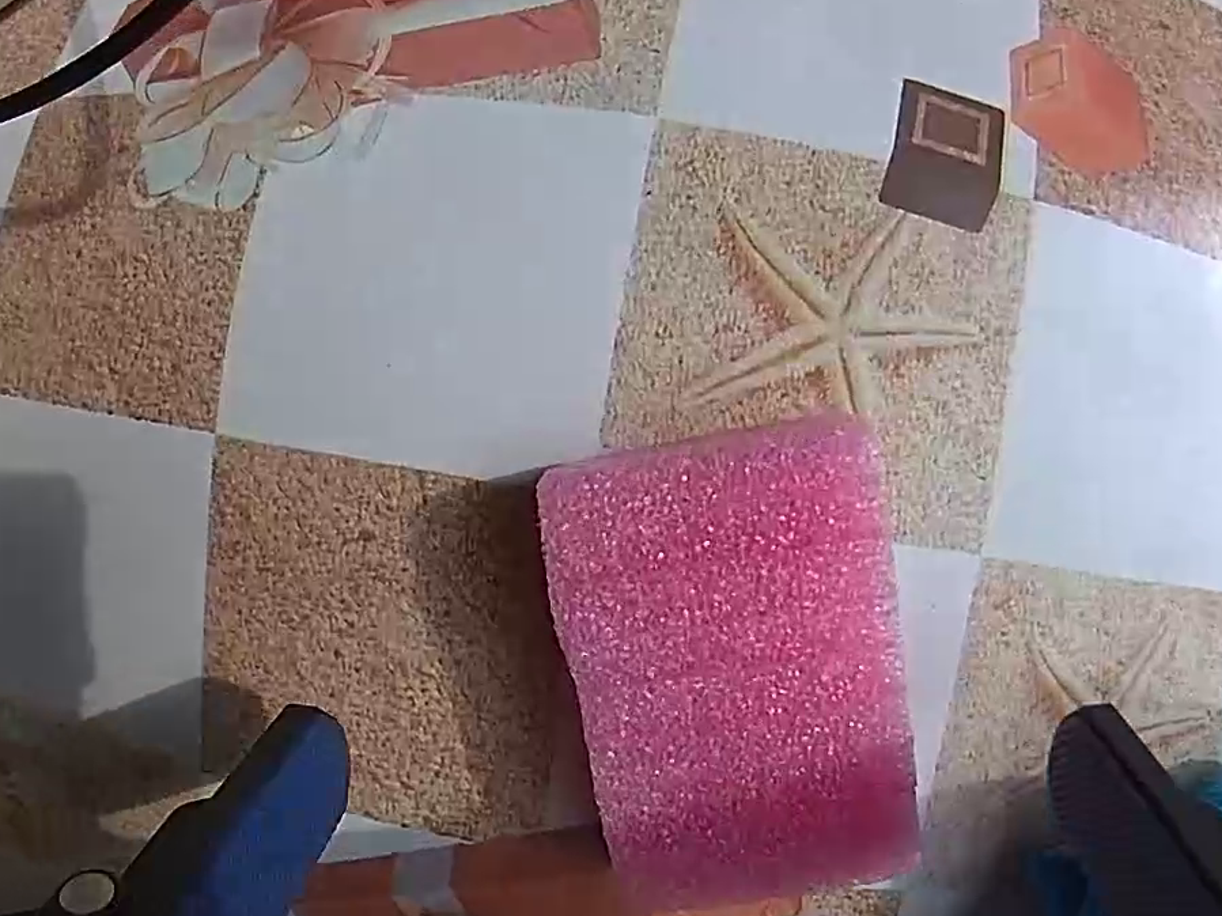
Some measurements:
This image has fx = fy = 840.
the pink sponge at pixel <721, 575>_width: 0.044m.
